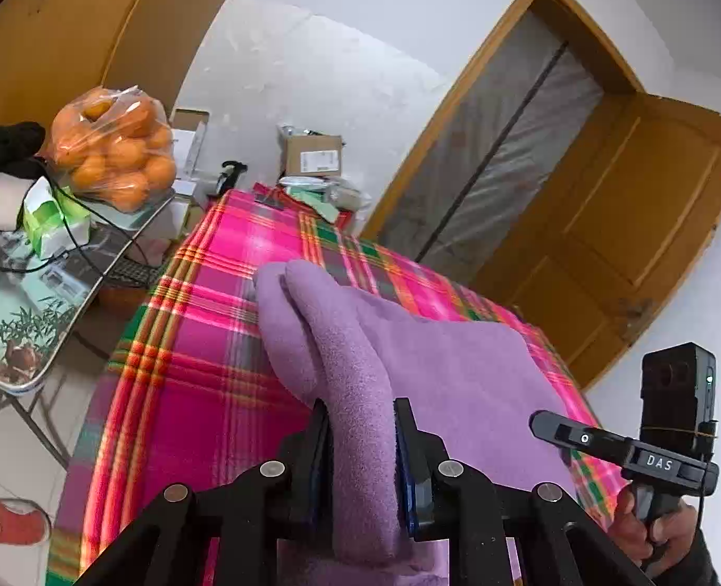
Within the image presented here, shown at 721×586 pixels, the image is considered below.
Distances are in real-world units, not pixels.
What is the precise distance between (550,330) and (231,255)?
51.78 inches

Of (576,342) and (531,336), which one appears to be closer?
(531,336)

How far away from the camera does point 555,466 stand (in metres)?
0.158

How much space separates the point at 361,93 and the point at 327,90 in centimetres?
12.6

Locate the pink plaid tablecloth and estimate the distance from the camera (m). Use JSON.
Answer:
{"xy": [200, 340], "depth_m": 0.219}

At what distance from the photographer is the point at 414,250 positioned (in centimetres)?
179.3

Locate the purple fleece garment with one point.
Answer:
[420,361]

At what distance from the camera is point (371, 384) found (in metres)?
0.102

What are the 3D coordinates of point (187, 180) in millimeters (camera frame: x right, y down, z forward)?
(-630, -425, 1009)

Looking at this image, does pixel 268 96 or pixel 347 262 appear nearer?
pixel 347 262

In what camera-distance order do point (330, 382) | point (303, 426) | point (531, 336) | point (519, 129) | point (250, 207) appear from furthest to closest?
1. point (519, 129)
2. point (531, 336)
3. point (250, 207)
4. point (303, 426)
5. point (330, 382)

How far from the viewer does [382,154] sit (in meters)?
1.205

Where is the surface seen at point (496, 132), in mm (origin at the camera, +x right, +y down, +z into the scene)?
(694, -853, 1426)

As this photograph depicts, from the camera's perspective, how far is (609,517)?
262mm

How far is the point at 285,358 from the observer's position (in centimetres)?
13.1

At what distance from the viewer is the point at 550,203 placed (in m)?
1.491

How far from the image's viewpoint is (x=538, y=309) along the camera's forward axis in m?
1.321

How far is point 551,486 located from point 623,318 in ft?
3.991

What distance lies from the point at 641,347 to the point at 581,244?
0.552 meters
